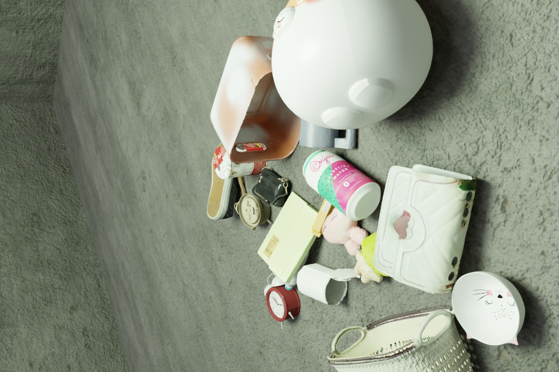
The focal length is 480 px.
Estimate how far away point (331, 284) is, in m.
1.028
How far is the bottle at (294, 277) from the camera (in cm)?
120.0
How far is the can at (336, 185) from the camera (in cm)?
99.0
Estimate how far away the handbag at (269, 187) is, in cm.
123.0
